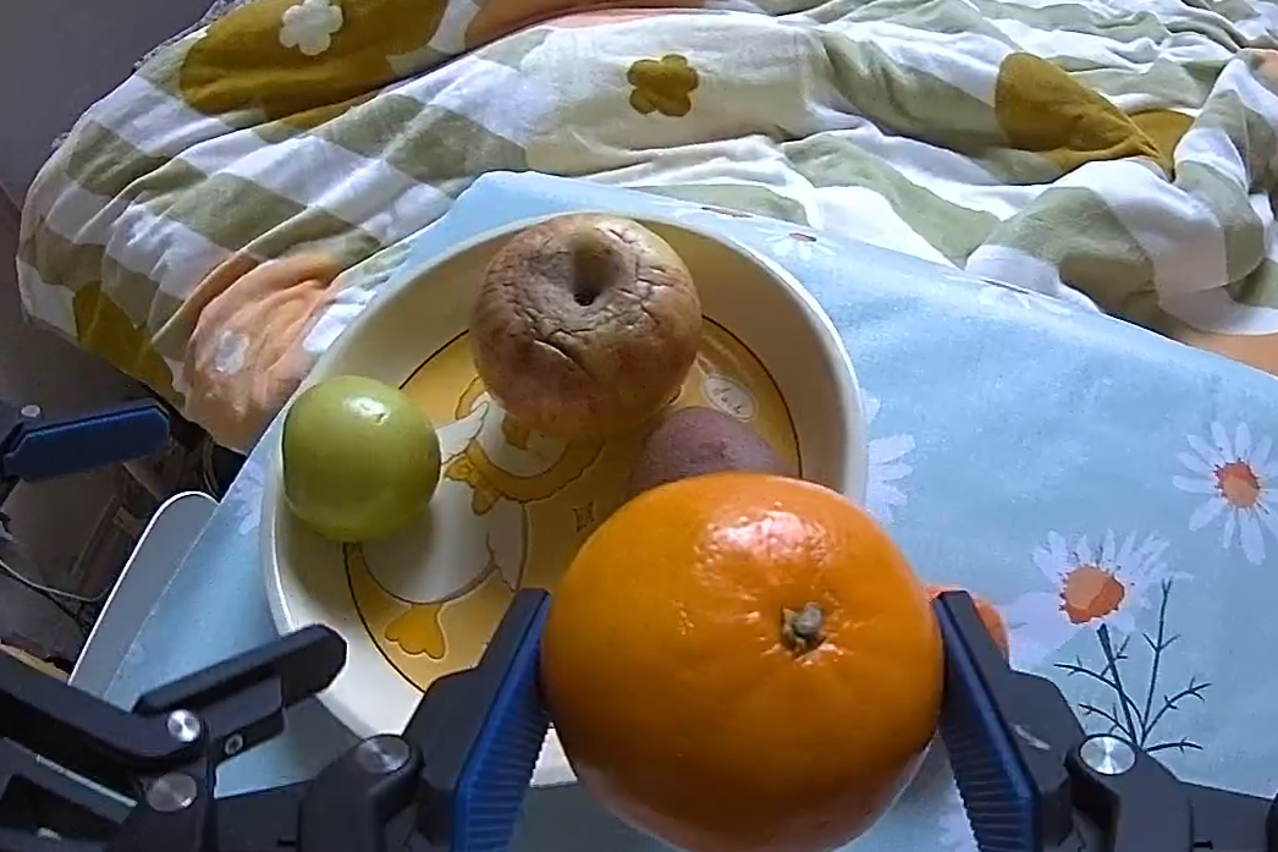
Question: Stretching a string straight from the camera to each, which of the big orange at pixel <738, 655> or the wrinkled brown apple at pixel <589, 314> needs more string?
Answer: The wrinkled brown apple

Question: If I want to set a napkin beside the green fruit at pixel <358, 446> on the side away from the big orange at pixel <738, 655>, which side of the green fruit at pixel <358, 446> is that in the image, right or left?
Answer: Left

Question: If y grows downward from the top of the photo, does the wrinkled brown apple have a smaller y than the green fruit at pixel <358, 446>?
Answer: Yes

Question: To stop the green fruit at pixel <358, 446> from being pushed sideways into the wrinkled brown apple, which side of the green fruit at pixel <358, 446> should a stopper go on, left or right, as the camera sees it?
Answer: Right

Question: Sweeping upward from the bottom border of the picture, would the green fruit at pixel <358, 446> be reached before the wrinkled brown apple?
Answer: Yes

